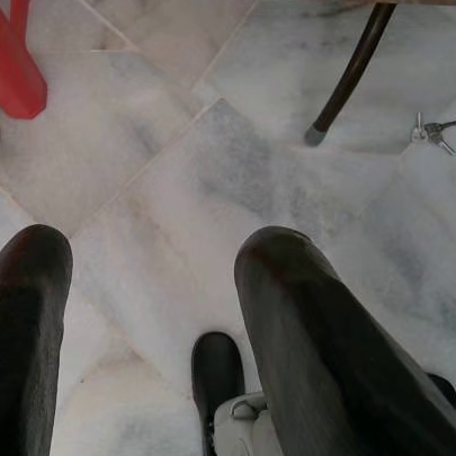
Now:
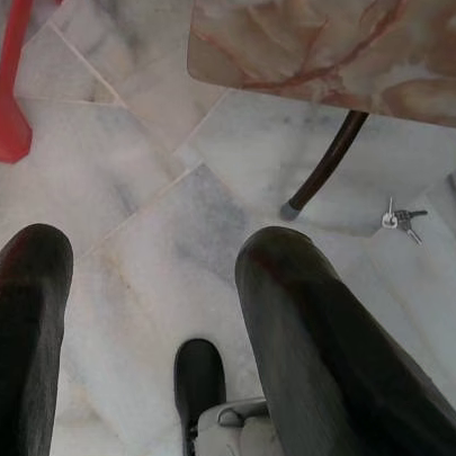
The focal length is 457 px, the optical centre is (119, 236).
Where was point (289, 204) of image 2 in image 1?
[314, 127]
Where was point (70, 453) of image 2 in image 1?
[115, 394]
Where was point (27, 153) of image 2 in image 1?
[44, 107]
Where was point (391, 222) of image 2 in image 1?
[421, 136]
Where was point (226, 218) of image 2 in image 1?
[250, 150]
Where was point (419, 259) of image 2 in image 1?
[454, 171]
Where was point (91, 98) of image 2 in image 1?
[102, 46]
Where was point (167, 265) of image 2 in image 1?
[194, 202]
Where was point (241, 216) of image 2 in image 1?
[265, 146]
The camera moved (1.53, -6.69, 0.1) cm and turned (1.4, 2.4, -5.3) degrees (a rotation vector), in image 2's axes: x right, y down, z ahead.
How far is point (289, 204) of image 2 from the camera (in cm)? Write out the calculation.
Same point in image 1: (314, 127)
Lens distortion: small
With the camera's turn undone = (314, 127) rotated by (-1.4, -2.4, 5.3) degrees = (299, 158)
Parallax in y = 158 - 204 = -46 px
Pixels from centre = 158 - 236 = -78 px
Depth = (focal length * move down - pixels from centre * move ahead) / parallax = (457 * (-6.69) - (-78) * 0.1) / (-46) = (-3057.33 - (-7.8)) / (-46) = -3049.53 / (-46) = 66.3 cm
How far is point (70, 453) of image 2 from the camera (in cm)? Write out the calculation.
Same point in image 1: (115, 394)
Lens distortion: small
With the camera's turn undone = (115, 394) rotated by (-1.4, -2.4, 5.3) degrees = (80, 405)
Parallax in y = 405 - 453 = -48 px
Pixels from centre = 405 - 236 = 169 px
Depth = (focal length * move down - pixels from centre * move ahead) / parallax = (457 * (-6.69) - 169 * 0.1) / (-48) = (-3057.33 - 16.9) / (-48) = -3074.23 / (-48) = 64.0 cm
